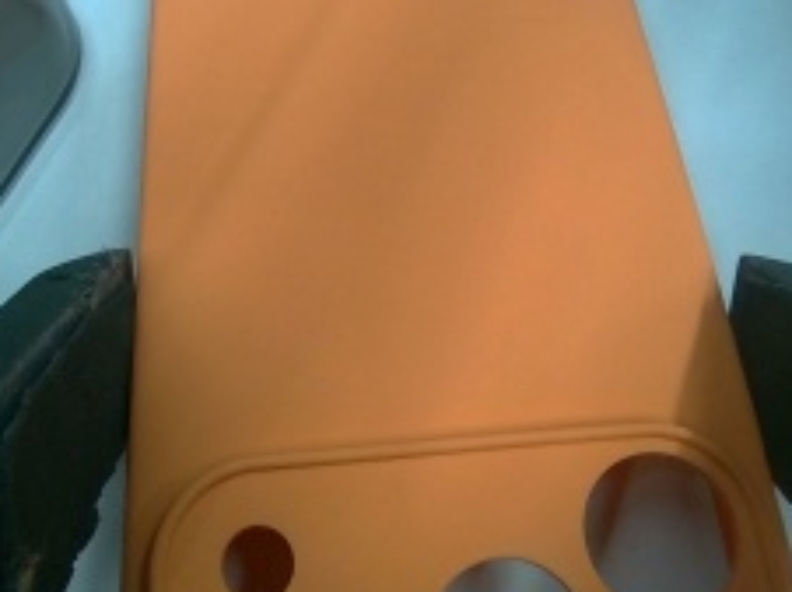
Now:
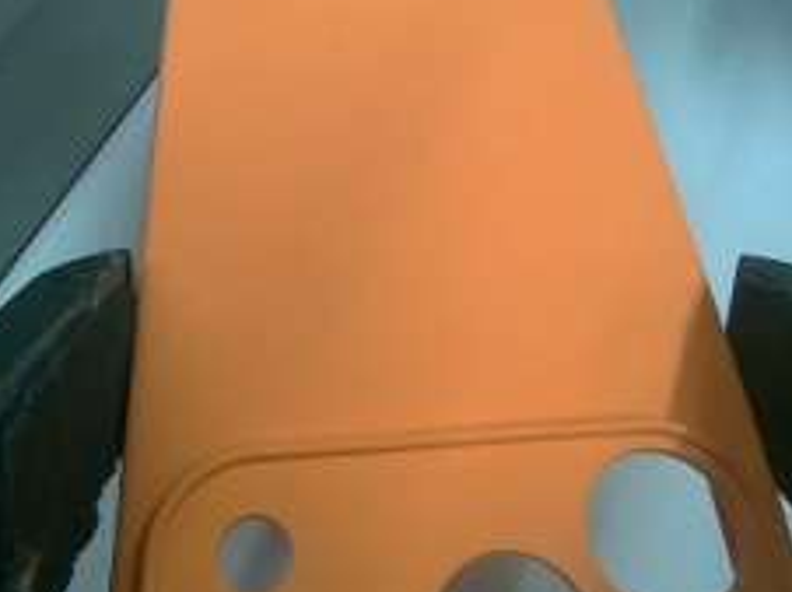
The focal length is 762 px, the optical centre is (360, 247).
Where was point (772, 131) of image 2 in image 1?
out of view
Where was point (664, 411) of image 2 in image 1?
moved
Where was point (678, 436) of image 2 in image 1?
moved
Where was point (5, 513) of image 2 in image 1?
on the gripper
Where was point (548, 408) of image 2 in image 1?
moved
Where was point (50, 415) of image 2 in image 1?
on the gripper
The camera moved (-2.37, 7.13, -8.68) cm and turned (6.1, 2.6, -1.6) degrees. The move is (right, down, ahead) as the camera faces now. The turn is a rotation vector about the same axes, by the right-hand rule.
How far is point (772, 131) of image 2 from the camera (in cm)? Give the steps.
Match in image 1: out of view, so can't triangulate
Estimated depth ≈ 18.5 cm
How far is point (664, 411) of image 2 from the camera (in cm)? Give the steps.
Match in image 1: it moved, so can't triangulate
Estimated depth ≈ 8.2 cm
